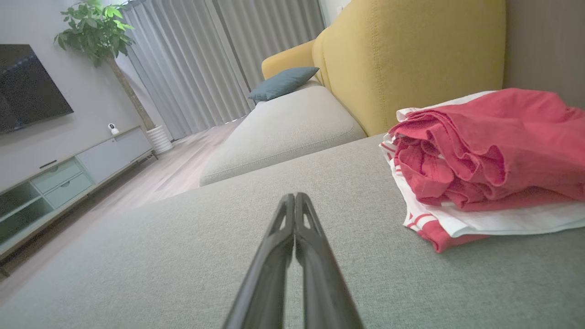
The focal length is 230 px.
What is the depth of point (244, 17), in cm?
318.4
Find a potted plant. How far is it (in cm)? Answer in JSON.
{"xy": [94, 35], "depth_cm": 254.3}
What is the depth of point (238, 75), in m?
3.526
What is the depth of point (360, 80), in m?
0.598
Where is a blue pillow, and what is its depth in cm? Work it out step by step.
Location: (281, 85)
Edges: (253, 99), (313, 67)
Span in pixels = √((313 - 253)² + (99 - 67)²) = 68 px
Real span ≈ 53.4 cm
Distance from the camera = focal length · real span / span in pixels = 230 · 53.4 / 68 = 180.6 cm
